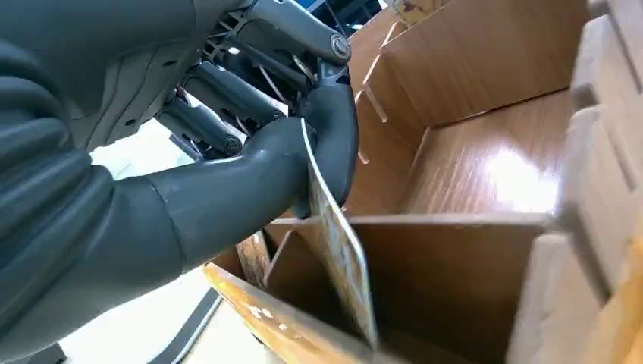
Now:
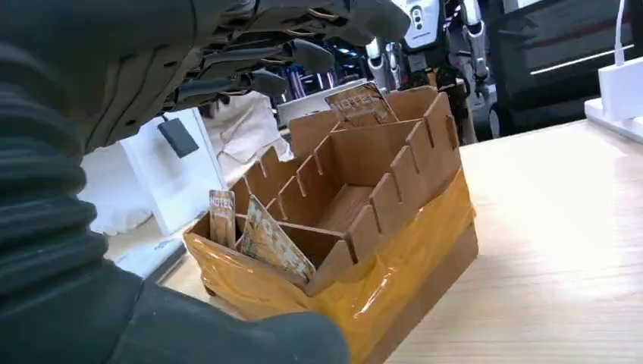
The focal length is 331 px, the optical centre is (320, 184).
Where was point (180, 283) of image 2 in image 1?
[223, 332]
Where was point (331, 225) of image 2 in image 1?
[428, 209]
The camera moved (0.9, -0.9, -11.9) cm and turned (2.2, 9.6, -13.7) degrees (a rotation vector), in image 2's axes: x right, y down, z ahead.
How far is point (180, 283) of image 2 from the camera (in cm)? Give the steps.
Match in image 1: (223, 332)
Lens distortion: small
With the camera's turn undone = (223, 332) rotated by (-2.2, -9.6, 13.7) degrees = (119, 323)
Disparity in x = 119 - 180 = -61 px
Pixels from centre = 119 - 320 = -201 px
Depth = (focal length * move right - pixels from centre * move ahead) / disparity = (331 * 0.9 - (-201) * (-11.9)) / (-61) = (297.9 - 2391.9) / (-61) = -2094 / (-61) = 34.3 cm
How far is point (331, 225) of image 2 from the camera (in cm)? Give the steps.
Match in image 1: (428, 209)
Lens distortion: small
With the camera's turn undone = (428, 209) rotated by (-2.2, -9.6, 13.7) degrees = (360, 238)
Disparity in x = 360 - 331 = 29 px
Pixels from centre = 360 - 320 = 40 px
Depth = (focal length * move right - pixels from centre * move ahead) / disparity = (331 * 0.9 - 40 * (-11.9)) / 29 = (297.9 - (-476)) / 29 = 773.9 / 29 = 26.7 cm
